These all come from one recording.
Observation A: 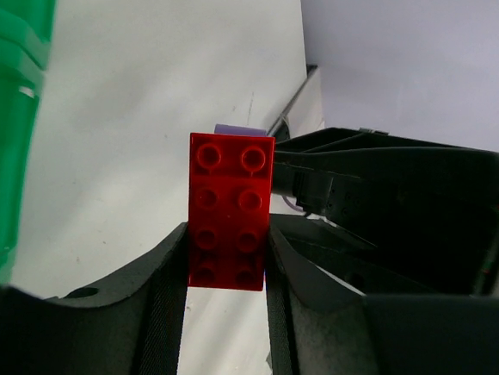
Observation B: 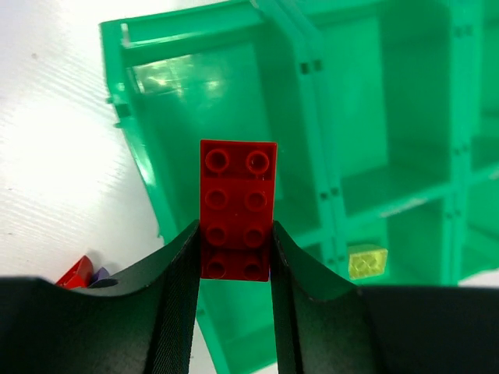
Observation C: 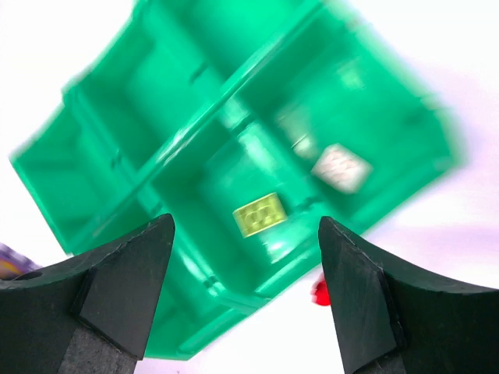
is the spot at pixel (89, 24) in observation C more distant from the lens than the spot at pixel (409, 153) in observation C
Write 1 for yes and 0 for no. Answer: 1
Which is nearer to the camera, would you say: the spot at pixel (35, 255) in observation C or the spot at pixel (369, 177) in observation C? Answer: The spot at pixel (369, 177) in observation C.
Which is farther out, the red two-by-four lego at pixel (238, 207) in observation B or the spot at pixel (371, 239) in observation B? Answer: The spot at pixel (371, 239) in observation B.
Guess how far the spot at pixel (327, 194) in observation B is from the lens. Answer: 22.1 centimeters.
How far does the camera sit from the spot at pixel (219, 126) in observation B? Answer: 26.4 centimeters.
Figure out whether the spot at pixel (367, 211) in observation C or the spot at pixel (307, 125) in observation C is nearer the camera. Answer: The spot at pixel (367, 211) in observation C.
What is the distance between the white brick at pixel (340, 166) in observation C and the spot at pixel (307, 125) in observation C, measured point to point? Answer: 6.0 centimeters.
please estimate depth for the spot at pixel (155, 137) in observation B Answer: 25.1 centimeters.
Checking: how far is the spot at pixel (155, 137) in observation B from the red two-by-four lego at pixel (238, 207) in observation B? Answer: 14.9 centimeters.
